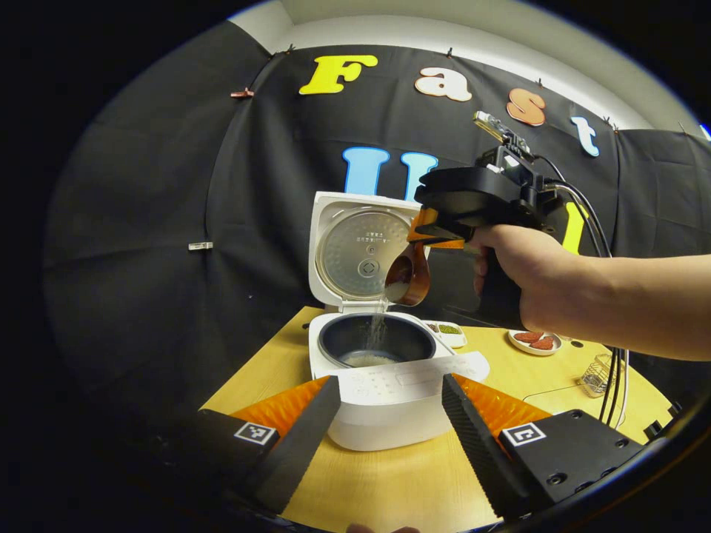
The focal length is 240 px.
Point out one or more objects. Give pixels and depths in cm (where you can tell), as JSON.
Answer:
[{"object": "wooden spoon", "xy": [408, 277]}, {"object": "white rice cooker", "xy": [387, 400], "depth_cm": 20.6}, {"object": "dark inner pot", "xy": [376, 340], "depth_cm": 48.6}, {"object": "small wire basket", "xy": [598, 375]}]

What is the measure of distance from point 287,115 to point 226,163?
30.9 centimetres

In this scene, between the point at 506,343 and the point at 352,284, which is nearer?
the point at 352,284

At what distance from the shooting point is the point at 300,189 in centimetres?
76.4

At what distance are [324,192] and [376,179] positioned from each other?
40.7cm

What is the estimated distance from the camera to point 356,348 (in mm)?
484

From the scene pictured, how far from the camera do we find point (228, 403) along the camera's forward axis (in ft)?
1.028

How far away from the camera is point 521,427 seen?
0.056m

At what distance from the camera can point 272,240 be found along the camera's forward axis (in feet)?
2.670

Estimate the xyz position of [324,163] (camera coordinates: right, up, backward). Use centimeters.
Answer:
(-11.8, 39.6, -73.8)

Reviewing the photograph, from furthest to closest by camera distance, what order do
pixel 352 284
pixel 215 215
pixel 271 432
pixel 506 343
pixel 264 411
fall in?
pixel 215 215 → pixel 506 343 → pixel 352 284 → pixel 264 411 → pixel 271 432

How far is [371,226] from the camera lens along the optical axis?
41.9 cm

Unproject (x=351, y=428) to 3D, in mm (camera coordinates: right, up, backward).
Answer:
(-14, -218, -219)

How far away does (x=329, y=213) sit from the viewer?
394 mm

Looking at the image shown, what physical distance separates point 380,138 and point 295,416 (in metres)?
0.845

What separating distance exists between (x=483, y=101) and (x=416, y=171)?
0.477m

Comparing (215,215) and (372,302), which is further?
(215,215)

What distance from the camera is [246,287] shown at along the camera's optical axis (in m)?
0.859
